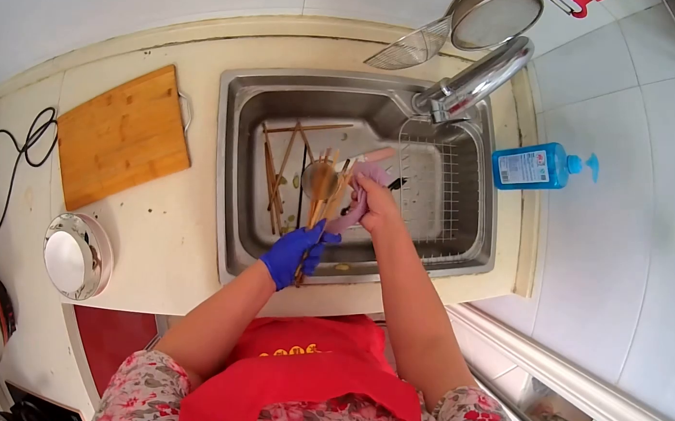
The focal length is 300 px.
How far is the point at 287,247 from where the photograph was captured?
459 mm

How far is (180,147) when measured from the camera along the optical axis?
0.506m

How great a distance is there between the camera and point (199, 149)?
0.517 meters

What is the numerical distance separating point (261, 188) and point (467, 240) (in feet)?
1.727

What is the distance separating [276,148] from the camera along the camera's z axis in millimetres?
740

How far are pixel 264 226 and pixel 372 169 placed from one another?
324 millimetres

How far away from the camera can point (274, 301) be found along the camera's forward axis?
0.587m

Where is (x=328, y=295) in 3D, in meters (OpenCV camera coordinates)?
(-0.017, 0.170, 0.577)

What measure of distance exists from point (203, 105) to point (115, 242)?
0.338 meters

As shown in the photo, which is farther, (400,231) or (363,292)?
(363,292)

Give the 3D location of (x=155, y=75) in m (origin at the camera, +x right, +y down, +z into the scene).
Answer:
(-0.361, -0.282, 0.476)

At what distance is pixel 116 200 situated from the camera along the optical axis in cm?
48.9

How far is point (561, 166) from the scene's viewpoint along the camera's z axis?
1.538 ft

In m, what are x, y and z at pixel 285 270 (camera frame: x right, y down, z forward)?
(-0.079, 0.092, 0.440)

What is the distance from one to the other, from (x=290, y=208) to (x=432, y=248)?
366 mm

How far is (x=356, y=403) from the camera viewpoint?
0.231 metres

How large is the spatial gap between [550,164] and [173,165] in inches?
29.12

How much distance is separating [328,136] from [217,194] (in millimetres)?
352

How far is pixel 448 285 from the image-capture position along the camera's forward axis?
63.2 centimetres
